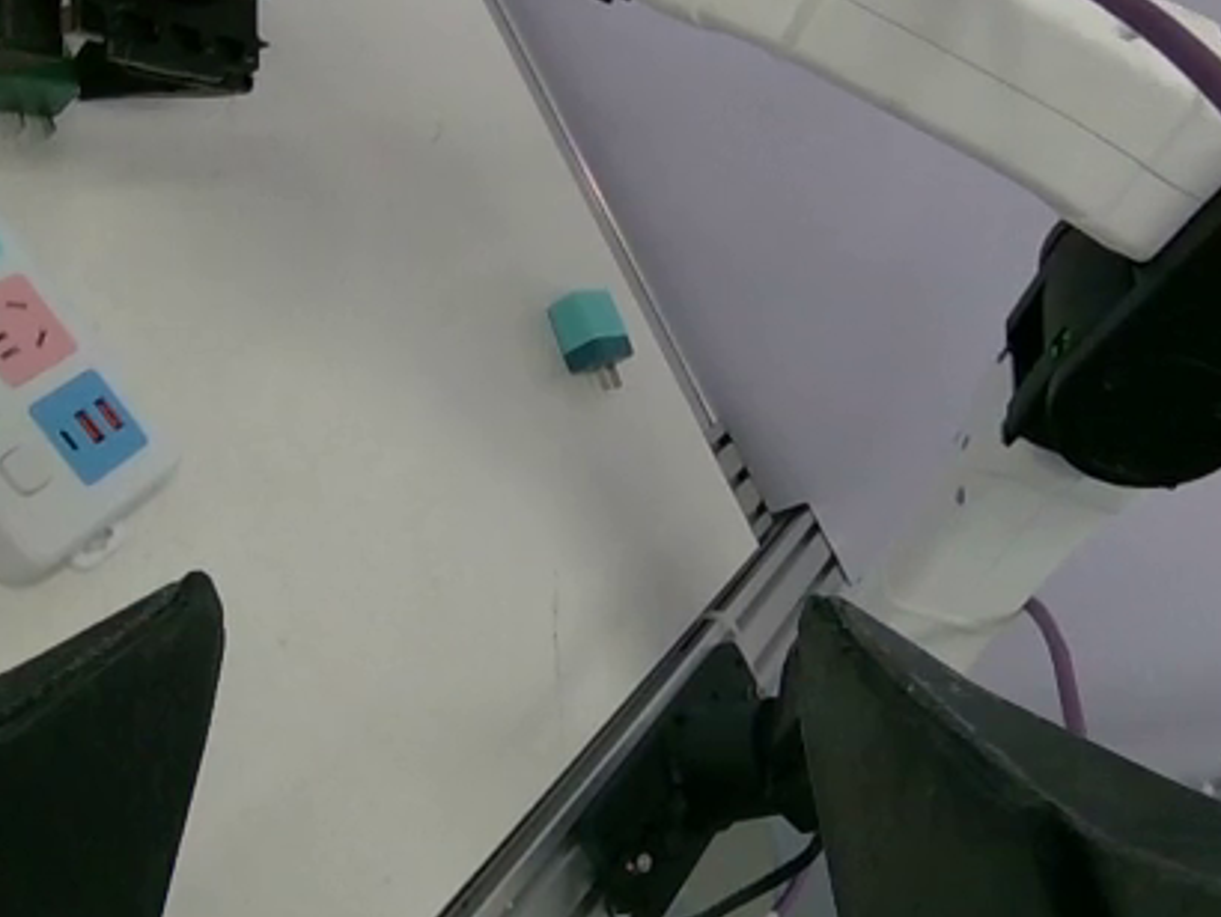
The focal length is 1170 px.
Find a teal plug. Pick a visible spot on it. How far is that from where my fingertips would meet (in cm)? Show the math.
Where the fingertips would meet: at (506, 614), depth ≈ 14.9 cm
Teal plug: at (588, 320), depth ≈ 70.0 cm
Ahead = object depth - fingertip depth = 70.0 - 14.9 = 55.1 cm
Right of the fingertips ≈ 2.7 cm
Down from the fingertips ≈ -11.1 cm
Distance = √(ahead² + right² + down²) = √(55.1² + 2.7² + (-11.1)²) = 56.3 cm
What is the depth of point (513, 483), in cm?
63.5
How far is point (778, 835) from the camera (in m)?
0.712
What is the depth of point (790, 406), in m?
0.871
